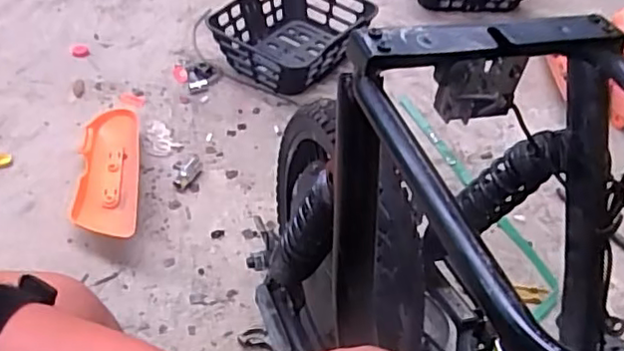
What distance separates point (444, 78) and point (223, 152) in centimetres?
75.5

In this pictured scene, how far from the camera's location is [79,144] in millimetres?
1138

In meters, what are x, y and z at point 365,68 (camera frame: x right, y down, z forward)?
(0.034, -0.068, 0.398)

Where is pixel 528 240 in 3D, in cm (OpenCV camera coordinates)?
(37.7, 11.3, 109.9)

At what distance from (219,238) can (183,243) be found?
0.190ft

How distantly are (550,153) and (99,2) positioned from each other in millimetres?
1249

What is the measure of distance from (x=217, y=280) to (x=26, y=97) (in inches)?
22.85

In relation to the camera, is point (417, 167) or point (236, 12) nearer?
point (417, 167)

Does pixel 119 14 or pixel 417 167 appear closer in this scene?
pixel 417 167

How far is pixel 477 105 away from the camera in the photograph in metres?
0.46

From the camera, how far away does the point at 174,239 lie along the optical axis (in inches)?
40.18

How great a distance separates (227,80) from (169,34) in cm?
21.9

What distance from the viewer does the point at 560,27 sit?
17.57 inches

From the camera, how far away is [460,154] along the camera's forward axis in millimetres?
1241

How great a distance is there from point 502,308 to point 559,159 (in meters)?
0.27

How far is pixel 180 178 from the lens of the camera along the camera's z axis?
1.10m

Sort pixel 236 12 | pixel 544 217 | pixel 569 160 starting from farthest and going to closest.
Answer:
1. pixel 236 12
2. pixel 544 217
3. pixel 569 160

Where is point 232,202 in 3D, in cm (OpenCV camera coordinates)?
(-13.7, 4.7, 108.4)

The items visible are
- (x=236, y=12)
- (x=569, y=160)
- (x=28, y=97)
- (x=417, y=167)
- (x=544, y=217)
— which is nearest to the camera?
(x=417, y=167)

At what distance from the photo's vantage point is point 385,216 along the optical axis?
2.052ft

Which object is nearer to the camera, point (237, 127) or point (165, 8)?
point (237, 127)

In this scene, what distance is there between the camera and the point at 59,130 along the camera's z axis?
116.1 centimetres

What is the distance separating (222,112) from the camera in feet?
4.05
